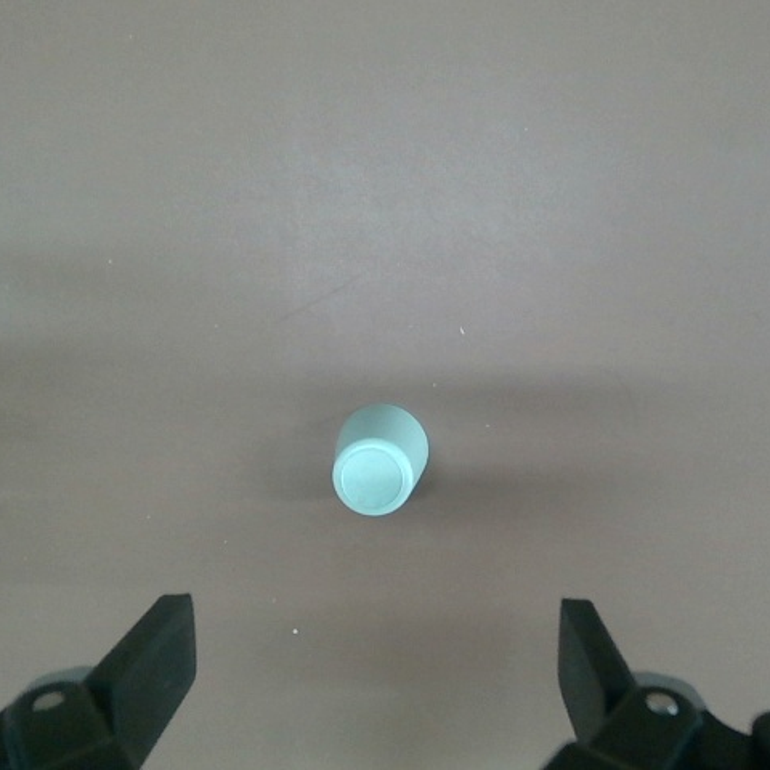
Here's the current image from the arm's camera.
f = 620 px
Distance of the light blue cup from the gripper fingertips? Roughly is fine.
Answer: From the fingertips, the distance to the light blue cup comes to 27 cm.
